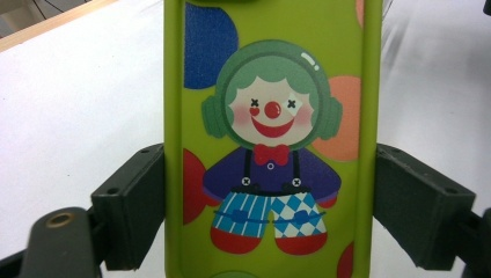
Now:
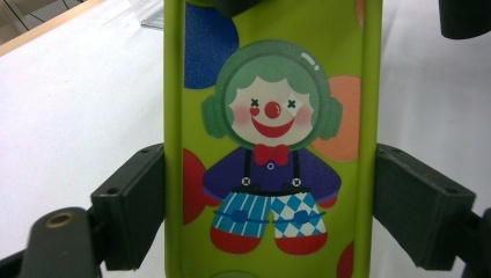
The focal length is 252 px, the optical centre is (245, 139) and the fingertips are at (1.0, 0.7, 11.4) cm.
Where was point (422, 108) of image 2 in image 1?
[422, 103]
